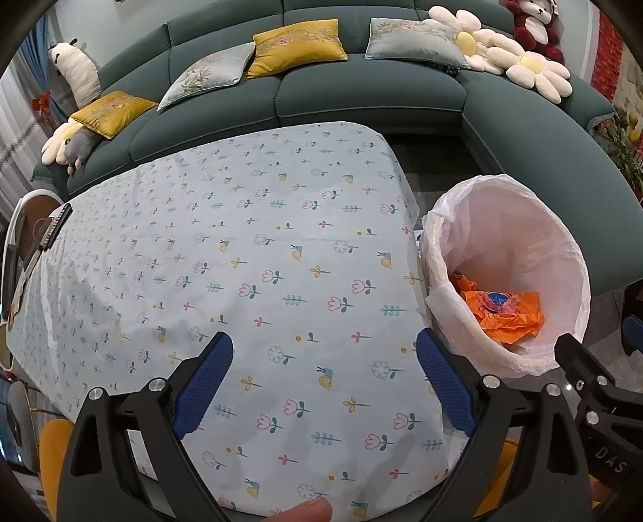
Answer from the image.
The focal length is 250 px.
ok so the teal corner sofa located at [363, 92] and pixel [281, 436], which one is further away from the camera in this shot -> The teal corner sofa located at [363, 92] is farther.
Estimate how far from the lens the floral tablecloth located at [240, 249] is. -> It's roughly 295 millimetres from the lens.
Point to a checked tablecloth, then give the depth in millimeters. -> I don't see a checked tablecloth.
